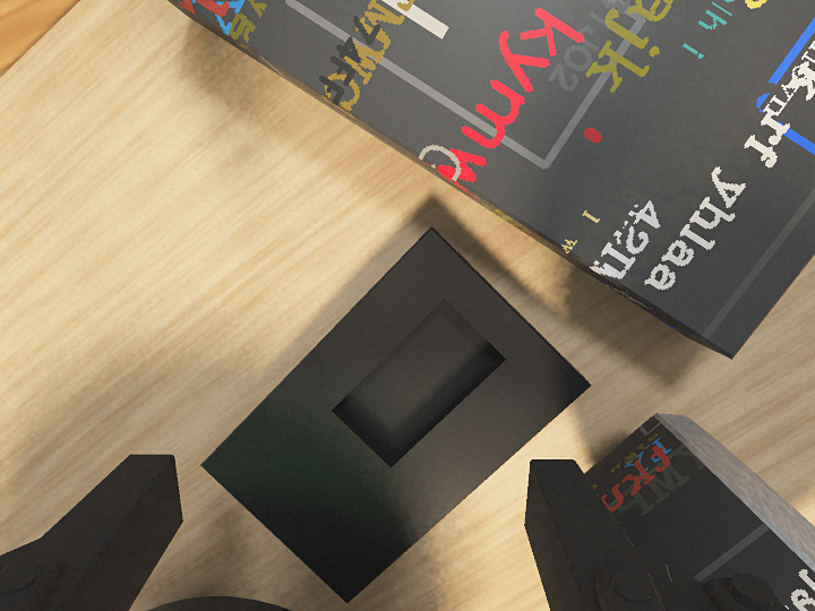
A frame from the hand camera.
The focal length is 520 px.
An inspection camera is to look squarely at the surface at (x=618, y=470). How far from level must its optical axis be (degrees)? 5 deg
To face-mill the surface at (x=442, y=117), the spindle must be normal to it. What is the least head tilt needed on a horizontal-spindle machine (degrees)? 90 deg
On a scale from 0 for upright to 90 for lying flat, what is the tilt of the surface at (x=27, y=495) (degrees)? 90 deg
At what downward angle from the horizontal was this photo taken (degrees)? 80 deg
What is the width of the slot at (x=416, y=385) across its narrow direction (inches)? 1in
